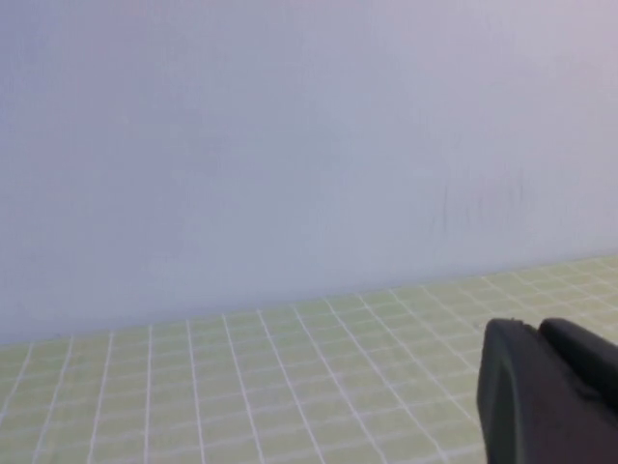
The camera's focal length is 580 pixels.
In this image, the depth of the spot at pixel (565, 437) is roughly 6.9 centimeters.
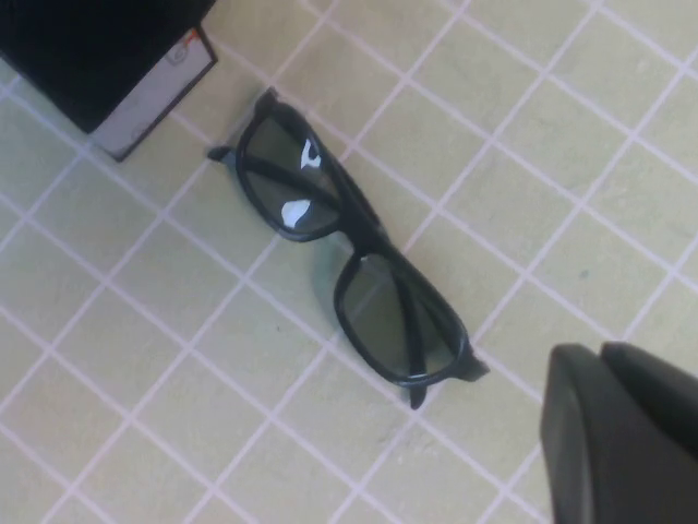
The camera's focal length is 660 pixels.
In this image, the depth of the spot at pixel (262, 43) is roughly 30.9 centimeters.
